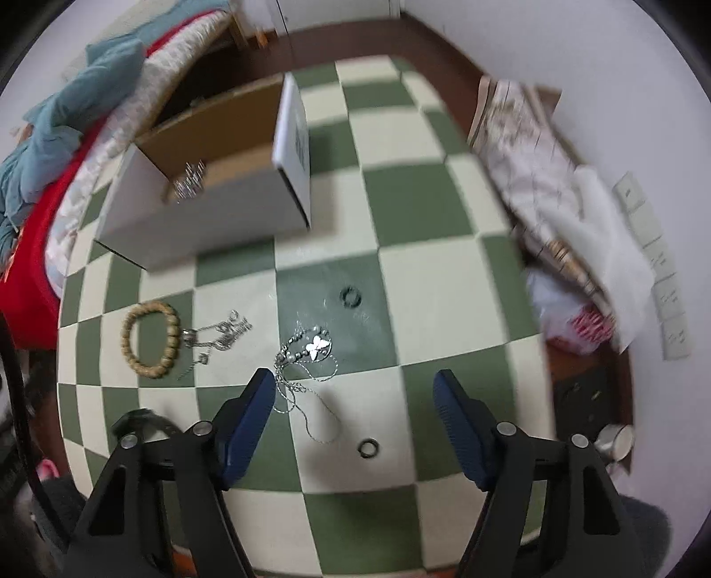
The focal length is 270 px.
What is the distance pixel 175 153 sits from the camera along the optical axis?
21.3 cm

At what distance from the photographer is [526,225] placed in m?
0.46

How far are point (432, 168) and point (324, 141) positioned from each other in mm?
104

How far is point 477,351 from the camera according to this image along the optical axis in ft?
0.54

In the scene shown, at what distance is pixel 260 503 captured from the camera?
151mm

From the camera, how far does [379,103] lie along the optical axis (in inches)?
9.36

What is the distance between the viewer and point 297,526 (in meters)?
0.14

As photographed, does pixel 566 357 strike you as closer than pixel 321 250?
No

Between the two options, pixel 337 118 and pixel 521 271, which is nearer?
pixel 521 271

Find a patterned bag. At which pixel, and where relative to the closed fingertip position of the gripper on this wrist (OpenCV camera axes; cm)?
(528, 146), offset (40.4, -39.9, 33.7)

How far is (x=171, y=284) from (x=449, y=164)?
10.49 inches

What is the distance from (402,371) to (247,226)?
0.15 metres

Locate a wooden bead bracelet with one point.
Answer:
[151,339]

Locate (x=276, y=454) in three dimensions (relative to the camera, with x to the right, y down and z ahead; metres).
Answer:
(-0.053, 0.103, 0.161)

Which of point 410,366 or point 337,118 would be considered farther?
point 337,118

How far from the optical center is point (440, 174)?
0.670 feet

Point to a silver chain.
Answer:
(218, 336)

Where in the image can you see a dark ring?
(369, 447)

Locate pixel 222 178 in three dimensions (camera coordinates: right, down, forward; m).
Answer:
(-0.131, -0.123, 0.230)

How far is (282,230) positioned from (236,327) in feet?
0.26

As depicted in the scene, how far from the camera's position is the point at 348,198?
0.21 m

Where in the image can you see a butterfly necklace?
(312, 351)

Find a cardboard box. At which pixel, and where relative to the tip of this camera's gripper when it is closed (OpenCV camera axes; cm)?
(209, 222), offset (-10.5, -9.4, 4.2)
